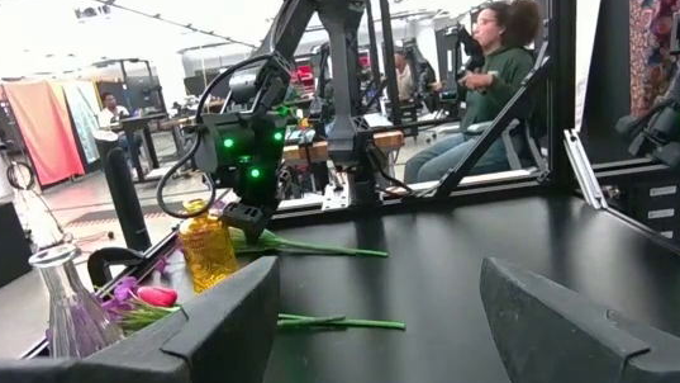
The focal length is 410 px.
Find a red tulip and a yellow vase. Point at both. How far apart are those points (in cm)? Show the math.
Red tulip: pixel (158, 296), depth ~ 49.5 cm
Yellow vase: pixel (203, 233), depth ~ 52.2 cm
Difference across the image ~ 8.6 cm
Depth difference = 52.2 - 49.5 = 2.7 cm
Distance = sqrt(difference across the image**2 + depth difference**2) = sqrt(8.6**2 + 2.7**2) = 9.0 cm
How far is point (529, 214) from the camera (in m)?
0.657
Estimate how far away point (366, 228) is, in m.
0.698
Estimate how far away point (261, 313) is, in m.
0.088
